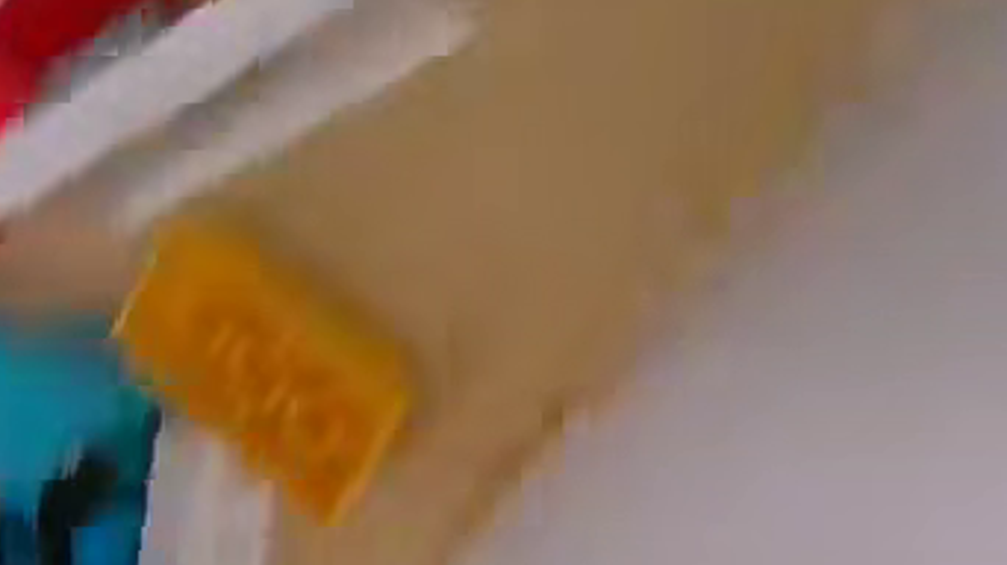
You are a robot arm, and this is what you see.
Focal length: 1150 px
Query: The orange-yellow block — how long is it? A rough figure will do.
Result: Around 0.07 m.
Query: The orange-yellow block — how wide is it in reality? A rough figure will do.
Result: Around 0.04 m.
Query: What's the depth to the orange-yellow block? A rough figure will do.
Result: Around 0.25 m.
